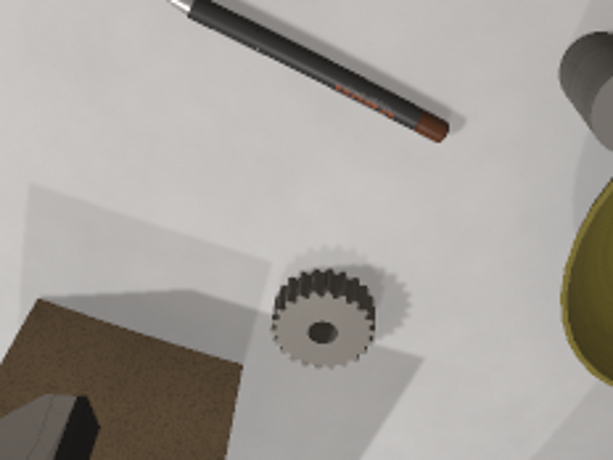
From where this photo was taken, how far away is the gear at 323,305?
30.7 cm
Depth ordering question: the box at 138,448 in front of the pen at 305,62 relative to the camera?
no
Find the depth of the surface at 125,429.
29.8 cm
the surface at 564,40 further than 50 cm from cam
no
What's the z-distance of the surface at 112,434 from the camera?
29.3 cm
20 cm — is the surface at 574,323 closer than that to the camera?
no
